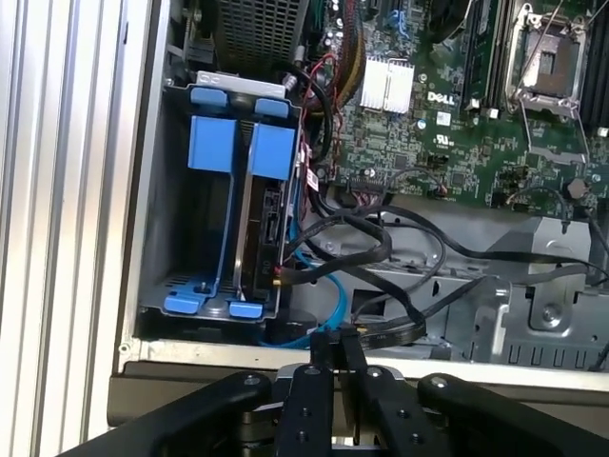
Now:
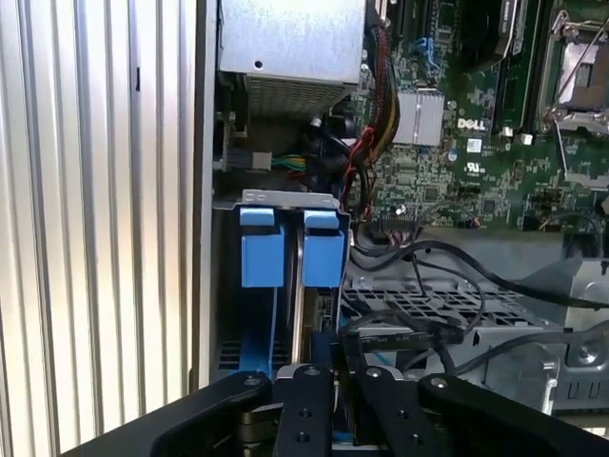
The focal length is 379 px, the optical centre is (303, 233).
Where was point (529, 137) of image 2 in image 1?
[495, 111]
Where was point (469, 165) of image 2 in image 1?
[438, 137]
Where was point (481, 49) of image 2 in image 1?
[445, 13]
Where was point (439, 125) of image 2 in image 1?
[408, 94]
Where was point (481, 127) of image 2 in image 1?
[451, 101]
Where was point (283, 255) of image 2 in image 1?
[232, 142]
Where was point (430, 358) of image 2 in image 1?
[389, 304]
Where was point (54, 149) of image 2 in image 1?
[36, 85]
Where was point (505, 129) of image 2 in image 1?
[472, 101]
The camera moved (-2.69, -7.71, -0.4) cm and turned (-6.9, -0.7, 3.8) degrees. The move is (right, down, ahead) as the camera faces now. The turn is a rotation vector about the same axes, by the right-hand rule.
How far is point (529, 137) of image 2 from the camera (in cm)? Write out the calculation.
In image 1: (495, 111)
Lens distortion: small
With the camera's turn undone = (495, 111) rotated by (6.9, 0.7, -3.8) degrees = (500, 44)
Disparity in y = 44 − 137 = -93 px
Pixels from centre = 44 − 233 = -189 px
Depth = (focal length × move down − pixels from centre × move ahead) / disparity = (379 × (-7.71) − (-189) × (-0.4)) / (-93) = (-2922.09 − 75.6) / (-93) = -2997.69 / (-93) = 32.2 cm
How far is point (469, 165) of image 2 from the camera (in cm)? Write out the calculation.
In image 1: (438, 137)
Lens distortion: small
With the camera's turn undone = (438, 137) rotated by (6.9, 0.7, -3.8) degrees = (440, 77)
Disparity in y = 77 − 165 = -88 px
Pixels from centre = 77 − 233 = -156 px
Depth = (focal length × move down − pixels from centre × move ahead) / disparity = (379 × (-7.71) − (-156) × (-0.4)) / (-88) = (-2922.09 − 62.4) / (-88) = -2984.49 / (-88) = 33.9 cm
